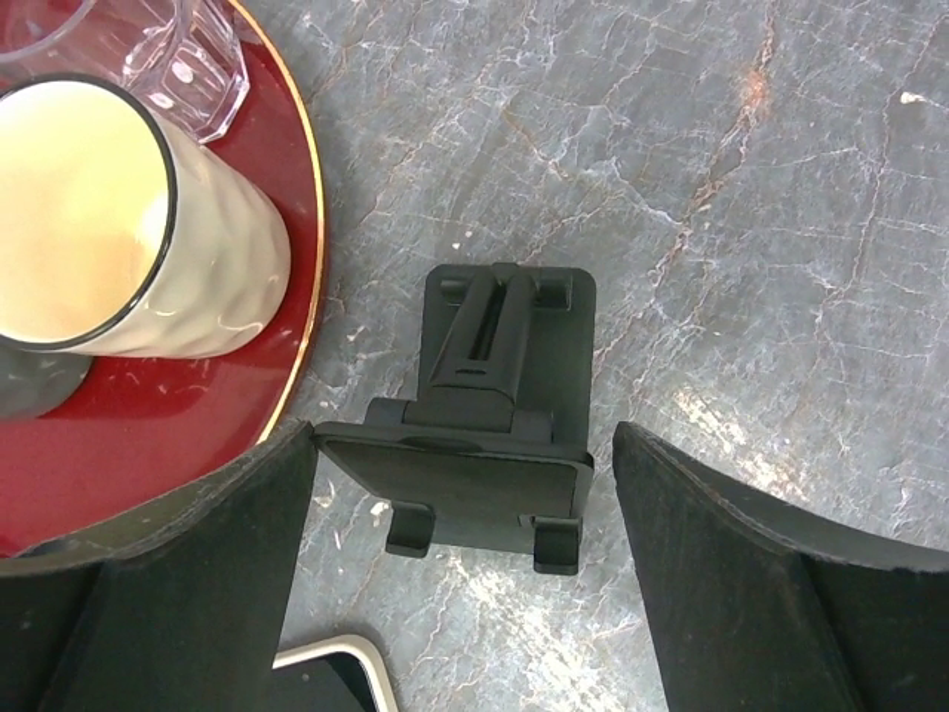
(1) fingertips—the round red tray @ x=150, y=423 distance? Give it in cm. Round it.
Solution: It measures 19 cm.
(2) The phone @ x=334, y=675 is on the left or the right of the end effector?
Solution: Easy: left.
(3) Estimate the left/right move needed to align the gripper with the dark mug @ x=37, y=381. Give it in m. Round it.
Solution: Close to 0.18 m left.
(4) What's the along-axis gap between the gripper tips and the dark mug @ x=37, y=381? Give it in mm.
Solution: 70 mm from the fingertips.
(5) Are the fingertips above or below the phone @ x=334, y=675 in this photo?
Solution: In the photo, the fingertips are above the phone @ x=334, y=675.
